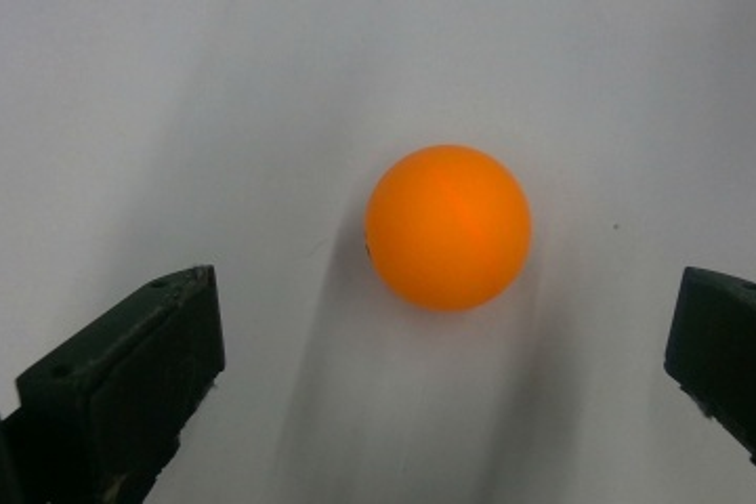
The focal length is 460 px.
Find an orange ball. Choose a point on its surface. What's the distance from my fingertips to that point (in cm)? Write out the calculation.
Where the fingertips would meet: pixel (442, 282), depth ≈ 11.4 cm
Orange ball: pixel (448, 208), depth ≈ 9.7 cm
Ahead = object depth − fingertip depth = 9.7 − 11.4 = -1.7 cm
Right of the fingertips ≈ 0.0 cm
Down from the fingertips ≈ -1.7 cm
Distance = √(ahead² + right² + down²) = √((-1.7)² + 0.0² + (-1.7)²) = 2.4 cm
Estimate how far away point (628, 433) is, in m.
0.12
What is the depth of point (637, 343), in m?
0.12
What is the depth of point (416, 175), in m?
0.10
